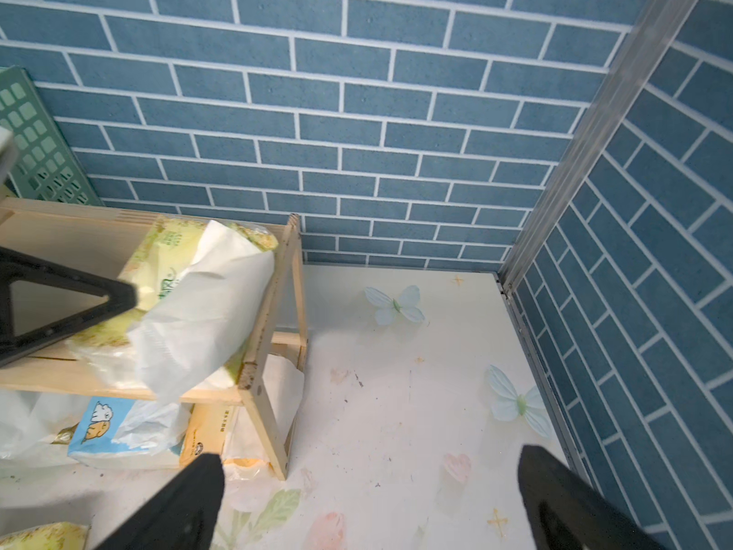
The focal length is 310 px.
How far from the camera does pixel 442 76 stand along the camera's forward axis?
42.4cm

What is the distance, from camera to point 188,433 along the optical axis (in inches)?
13.02

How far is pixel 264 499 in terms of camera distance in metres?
0.354

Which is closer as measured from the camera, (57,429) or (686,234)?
(57,429)

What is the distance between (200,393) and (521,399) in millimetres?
453

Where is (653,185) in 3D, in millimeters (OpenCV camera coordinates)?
(356, -104, 392)

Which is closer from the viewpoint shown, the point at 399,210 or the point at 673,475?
the point at 673,475

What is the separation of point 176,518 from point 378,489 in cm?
36.5

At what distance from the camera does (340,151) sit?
0.488 meters

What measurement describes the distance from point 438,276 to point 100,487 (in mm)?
581

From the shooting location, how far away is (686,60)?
1.203ft

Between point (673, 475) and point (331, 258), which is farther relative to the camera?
point (331, 258)

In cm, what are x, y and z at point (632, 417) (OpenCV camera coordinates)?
(34.0, 17.0, 39.4)

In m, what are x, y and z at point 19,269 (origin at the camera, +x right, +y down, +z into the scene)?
(-0.190, -0.003, 0.166)

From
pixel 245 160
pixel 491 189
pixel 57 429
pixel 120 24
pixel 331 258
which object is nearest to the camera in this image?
pixel 57 429

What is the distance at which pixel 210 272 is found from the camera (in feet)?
0.724

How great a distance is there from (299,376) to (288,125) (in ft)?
1.109

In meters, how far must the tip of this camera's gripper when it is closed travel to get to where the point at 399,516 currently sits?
0.342

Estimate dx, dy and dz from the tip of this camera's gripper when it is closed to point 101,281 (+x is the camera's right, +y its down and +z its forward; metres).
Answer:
(-0.172, -0.049, 0.104)

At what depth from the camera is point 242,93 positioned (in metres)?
0.430

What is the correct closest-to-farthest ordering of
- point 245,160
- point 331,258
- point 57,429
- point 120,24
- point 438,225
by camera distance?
point 57,429
point 120,24
point 245,160
point 438,225
point 331,258

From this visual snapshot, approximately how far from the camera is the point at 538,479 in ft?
0.271

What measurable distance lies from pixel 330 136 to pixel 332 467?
1.413 ft

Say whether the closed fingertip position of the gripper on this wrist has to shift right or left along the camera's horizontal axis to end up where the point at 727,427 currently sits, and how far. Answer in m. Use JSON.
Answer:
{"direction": "right", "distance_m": 0.353}

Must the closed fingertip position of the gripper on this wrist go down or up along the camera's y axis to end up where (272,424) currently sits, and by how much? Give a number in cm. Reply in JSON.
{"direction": "down", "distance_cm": 7.2}

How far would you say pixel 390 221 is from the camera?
0.581m

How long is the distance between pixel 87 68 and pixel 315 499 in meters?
0.584
